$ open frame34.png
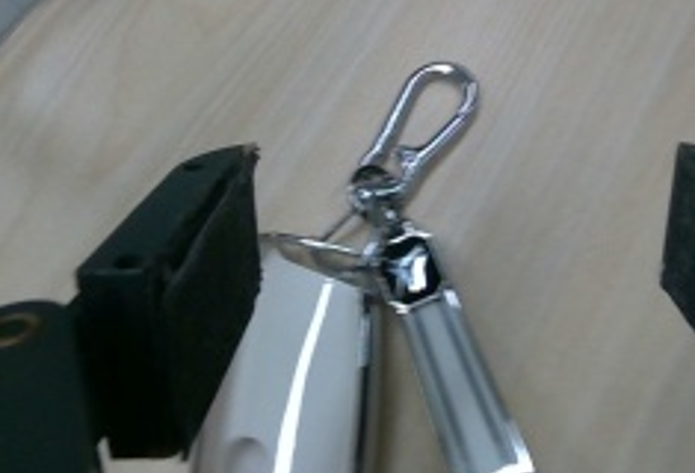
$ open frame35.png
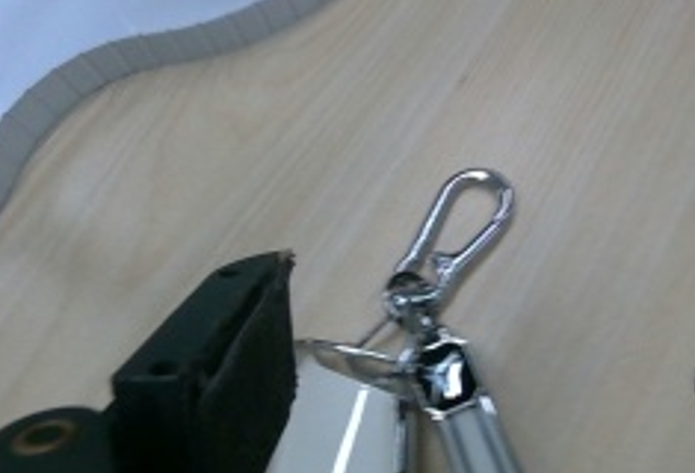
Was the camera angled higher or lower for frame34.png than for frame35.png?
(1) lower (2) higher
1
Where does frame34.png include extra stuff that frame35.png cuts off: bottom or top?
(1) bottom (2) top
1
